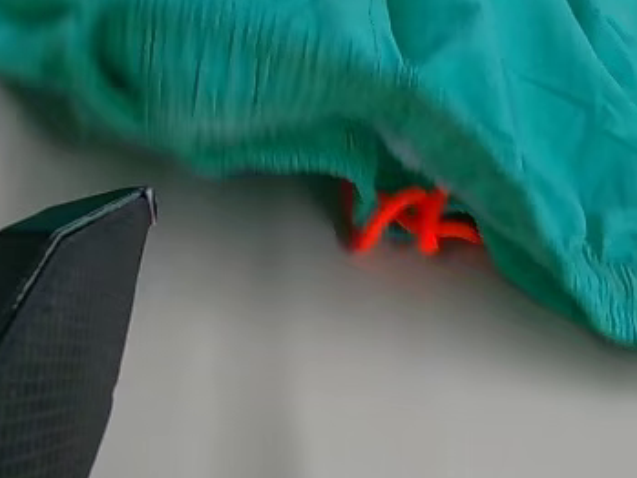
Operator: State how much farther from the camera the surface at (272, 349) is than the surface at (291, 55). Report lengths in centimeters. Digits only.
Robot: 3.2
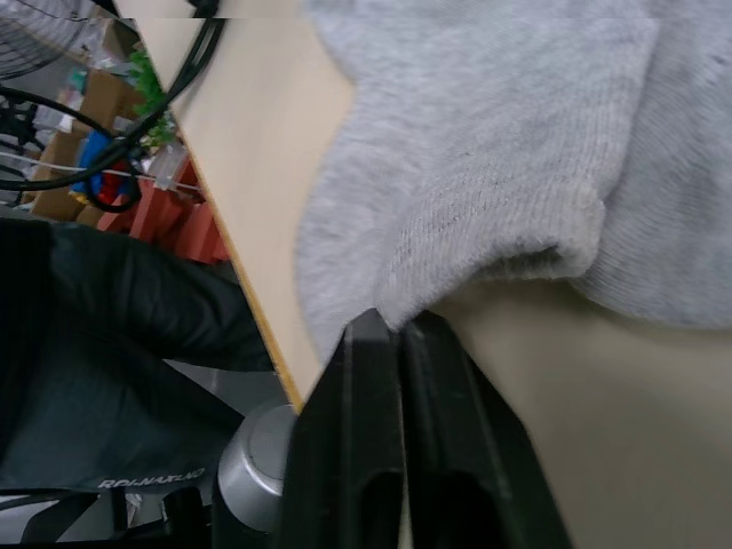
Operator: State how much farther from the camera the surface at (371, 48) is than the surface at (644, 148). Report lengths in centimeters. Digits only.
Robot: 6.2
